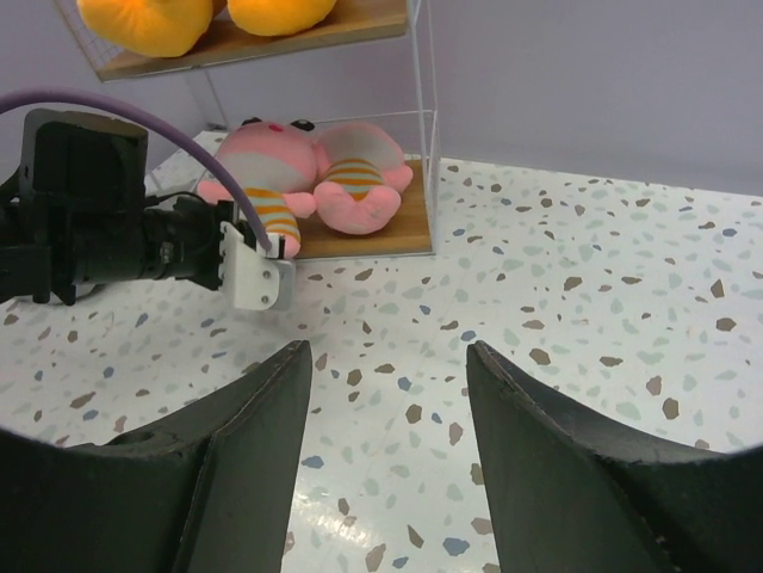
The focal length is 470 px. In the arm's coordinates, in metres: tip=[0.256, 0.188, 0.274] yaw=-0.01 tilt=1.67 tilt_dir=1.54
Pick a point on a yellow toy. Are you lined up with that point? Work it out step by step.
Yellow toy: at (155, 29)
Where the gripper would land, going straight down: below the image
Error right in the image ≈ -0.184 m
Error up in the image ≈ 0.324 m
Image right, in the arm's axes = (cos(yaw), sin(yaw)) = (cos(-0.01), sin(-0.01)) = (1.000, -0.010)
Image up, in the arm's axes = (-sin(yaw), cos(yaw)) = (0.010, 1.000)
Move = error right × image right + error up × image up = -0.184 × (1.000, -0.010) + 0.324 × (0.010, 1.000) = (-0.181, 0.326) m
Target = tip + move = (0.256, 0.188) + (-0.181, 0.326) = (0.075, 0.514) m
Length of the move = √((-0.181)² + 0.326²) = 0.373 m
Lined up (within 0.02 m)? 0.373 ≥ 0.02, so no
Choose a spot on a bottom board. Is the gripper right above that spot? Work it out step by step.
Bottom board: at (407, 235)
Where the gripper would land, going straight down: below the image
Error right in the image ≈ -0.017 m
Error up in the image ≈ 0.357 m
Image right, in the arm's axes = (cos(yaw), sin(yaw)) = (cos(-0.01), sin(-0.01)) = (1.000, -0.010)
Image up, in the arm's axes = (-sin(yaw), cos(yaw)) = (0.010, 1.000)
Move = error right × image right + error up × image up = -0.017 × (1.000, -0.010) + 0.357 × (0.010, 1.000) = (-0.013, 0.357) m
Target = tip + move = (0.256, 0.188) + (-0.013, 0.357) = (0.243, 0.545) m
Length of the move = √((-0.013)² + 0.357²) = 0.357 m
Lined up (within 0.02 m)? 0.357 ≥ 0.02, so no
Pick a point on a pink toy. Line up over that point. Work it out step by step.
Pink toy: at (364, 172)
Where the gripper would land, going straight down: below the image
Error right in the image ≈ -0.057 m
Error up in the image ≈ 0.401 m
Image right, in the arm's axes = (cos(yaw), sin(yaw)) = (cos(-0.01), sin(-0.01)) = (1.000, -0.010)
Image up, in the arm's axes = (-sin(yaw), cos(yaw)) = (0.010, 1.000)
Move = error right × image right + error up × image up = -0.057 × (1.000, -0.010) + 0.401 × (0.010, 1.000) = (-0.053, 0.402) m
Target = tip + move = (0.256, 0.188) + (-0.053, 0.402) = (0.203, 0.590) m
Length of the move = √((-0.053)² + 0.402²) = 0.405 m
Already lined up (within 0.02 m)? 0.405 ≥ 0.02, so no
